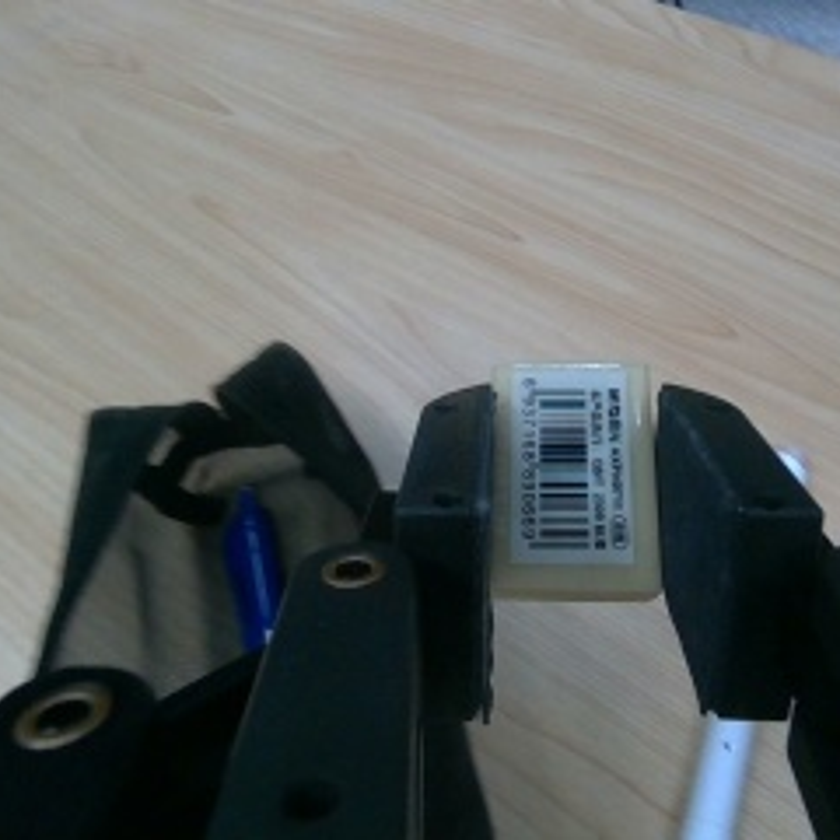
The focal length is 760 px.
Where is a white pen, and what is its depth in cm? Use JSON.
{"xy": [719, 778], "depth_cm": 19.8}
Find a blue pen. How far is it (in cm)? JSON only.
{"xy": [253, 565], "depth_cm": 24.0}
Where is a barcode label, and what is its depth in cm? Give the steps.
Location: (572, 474)
Edge pixels: (512, 463), (628, 463)
Size in the image = 628 − 512 = 116 px
Real size ≈ 1.6 cm
Depth = focal length × real size / size in the image = 760 × 1.6 / 116 = 10.5 cm
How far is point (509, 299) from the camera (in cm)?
30.6
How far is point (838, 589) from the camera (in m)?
0.068
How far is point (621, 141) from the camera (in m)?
0.355
